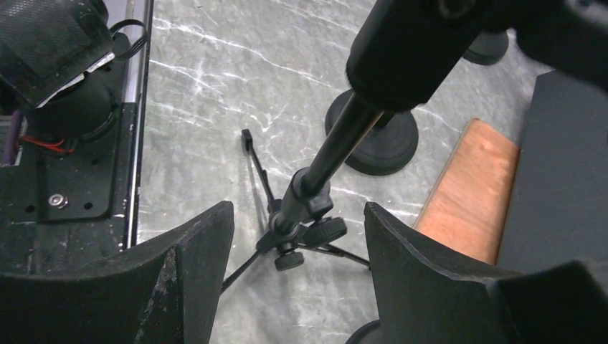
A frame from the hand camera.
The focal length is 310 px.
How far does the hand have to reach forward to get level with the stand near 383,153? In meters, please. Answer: 0.146 meters.
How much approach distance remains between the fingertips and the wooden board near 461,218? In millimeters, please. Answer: 92 millimeters.
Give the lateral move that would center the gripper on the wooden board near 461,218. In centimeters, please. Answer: Right: 16.6 centimeters.
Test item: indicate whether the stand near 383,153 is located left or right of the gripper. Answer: Right.
